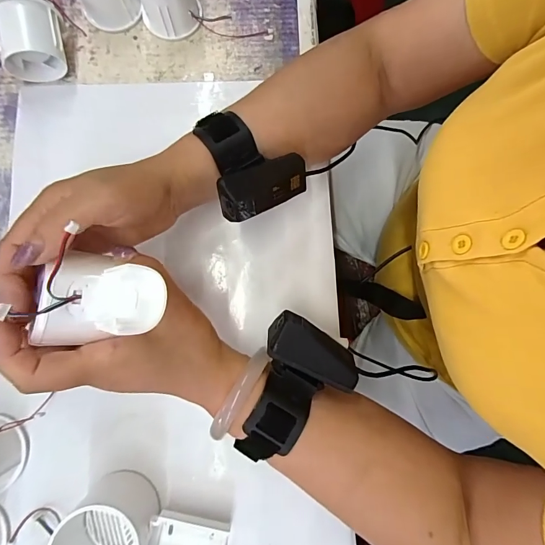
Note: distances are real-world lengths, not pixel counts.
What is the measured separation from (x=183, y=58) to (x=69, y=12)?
0.406ft

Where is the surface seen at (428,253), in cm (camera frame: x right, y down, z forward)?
(11.0, -1.5, 25.5)

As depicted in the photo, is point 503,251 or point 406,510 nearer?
point 503,251

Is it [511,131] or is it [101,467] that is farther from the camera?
[101,467]

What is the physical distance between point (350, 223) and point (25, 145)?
0.38 metres

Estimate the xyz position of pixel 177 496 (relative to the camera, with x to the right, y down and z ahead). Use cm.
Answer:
(-7.6, 17.5, 31.3)

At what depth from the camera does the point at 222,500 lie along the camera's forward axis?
1.050 feet

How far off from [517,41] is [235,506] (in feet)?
1.28

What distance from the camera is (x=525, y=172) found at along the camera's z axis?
19.9cm

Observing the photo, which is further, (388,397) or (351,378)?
(388,397)

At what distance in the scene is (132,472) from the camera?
314 mm

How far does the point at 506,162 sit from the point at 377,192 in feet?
0.90

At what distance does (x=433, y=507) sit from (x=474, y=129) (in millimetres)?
245

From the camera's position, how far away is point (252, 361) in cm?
27.2

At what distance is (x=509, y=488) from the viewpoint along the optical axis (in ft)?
0.84

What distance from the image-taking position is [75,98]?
1.093ft

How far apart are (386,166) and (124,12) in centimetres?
33.9

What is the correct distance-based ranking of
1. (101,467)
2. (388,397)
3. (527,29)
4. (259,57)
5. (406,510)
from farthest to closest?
1. (388,397)
2. (259,57)
3. (101,467)
4. (406,510)
5. (527,29)

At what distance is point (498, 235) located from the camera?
0.21 m

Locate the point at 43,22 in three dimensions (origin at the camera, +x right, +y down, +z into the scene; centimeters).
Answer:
(-20.3, -22.3, 29.8)

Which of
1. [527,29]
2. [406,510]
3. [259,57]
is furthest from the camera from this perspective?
[259,57]

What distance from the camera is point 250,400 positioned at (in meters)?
0.26

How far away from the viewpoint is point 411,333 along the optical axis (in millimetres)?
434
